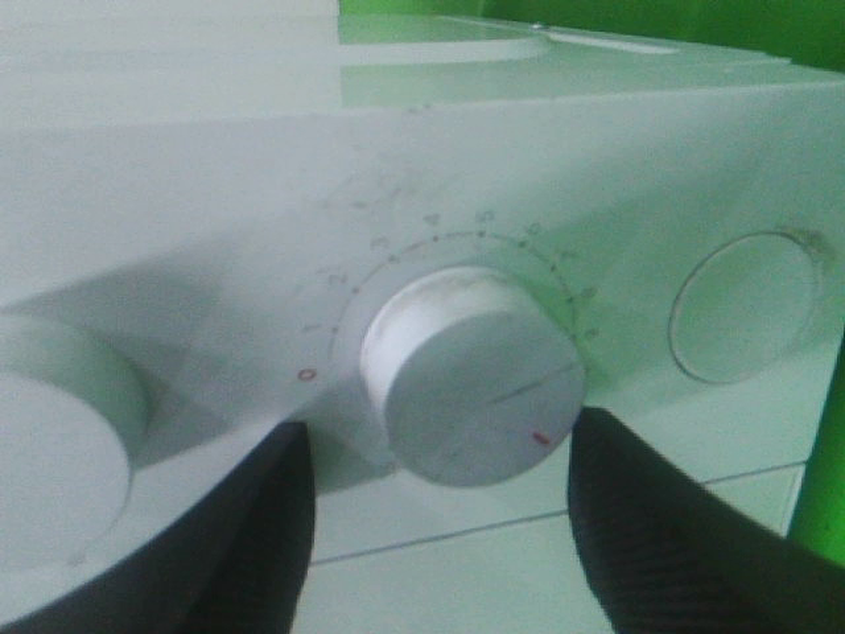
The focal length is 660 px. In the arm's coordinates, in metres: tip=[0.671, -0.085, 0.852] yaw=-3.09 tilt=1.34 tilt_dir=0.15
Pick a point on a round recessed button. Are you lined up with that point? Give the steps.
Round recessed button: at (746, 308)
Where the gripper would land if lowered vertically: (425, 465)
Gap right in the picture ≈ -0.009 m (as if seen from straight overhead; perspective puts the point's pixel right of the landing spot)
Gap up in the picture ≈ 0.019 m
Picture right, in the arm's axes = (cos(yaw), sin(yaw)) = (cos(-3.09), sin(-3.09)) = (-0.999, -0.052)
Picture up, in the arm's axes = (-sin(yaw), cos(yaw)) = (0.052, -0.999)
Move = gap right × picture right + gap up × picture up = -0.009 × (-0.999, -0.052) + 0.019 × (0.052, -0.999) = (0.010, -0.019) m
New position = tip + move = (0.671, -0.085) + (0.010, -0.019) = (0.681, -0.104) m
Distance to move = √(0.010² + (-0.019)²) = 0.021 m
Lined up (within 0.02 m)? 0.021 ≥ 0.02, so no
